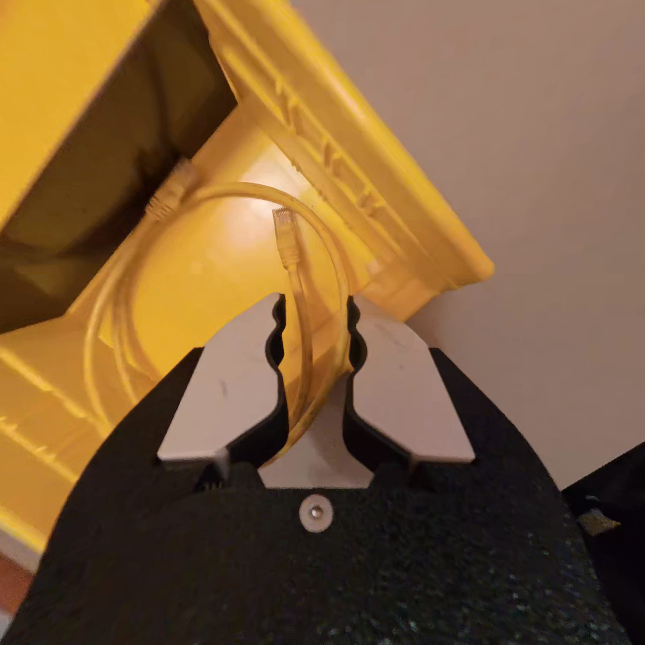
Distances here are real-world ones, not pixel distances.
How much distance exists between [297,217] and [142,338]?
5.53 inches

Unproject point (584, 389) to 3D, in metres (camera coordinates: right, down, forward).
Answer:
(0.190, 0.048, 0.207)

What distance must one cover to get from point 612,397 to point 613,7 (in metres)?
0.23

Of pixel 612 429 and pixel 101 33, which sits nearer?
pixel 101 33

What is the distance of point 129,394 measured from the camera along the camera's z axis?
18.4 centimetres

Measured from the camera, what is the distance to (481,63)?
156 mm

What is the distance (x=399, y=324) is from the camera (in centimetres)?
10.5

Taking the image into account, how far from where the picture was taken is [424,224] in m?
0.09

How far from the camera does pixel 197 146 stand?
162 mm

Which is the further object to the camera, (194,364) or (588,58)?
(588,58)

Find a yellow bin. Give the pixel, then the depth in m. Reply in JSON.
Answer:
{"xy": [346, 132], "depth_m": 0.088}

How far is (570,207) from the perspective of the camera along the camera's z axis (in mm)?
175

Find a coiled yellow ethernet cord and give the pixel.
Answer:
(306,348)

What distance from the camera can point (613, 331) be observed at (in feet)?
0.64

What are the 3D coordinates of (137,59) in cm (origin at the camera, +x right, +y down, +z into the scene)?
(-6.6, -9.4, 9.8)

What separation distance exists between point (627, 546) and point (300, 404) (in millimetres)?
412

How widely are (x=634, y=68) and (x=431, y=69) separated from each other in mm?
110

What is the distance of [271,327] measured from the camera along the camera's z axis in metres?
0.10
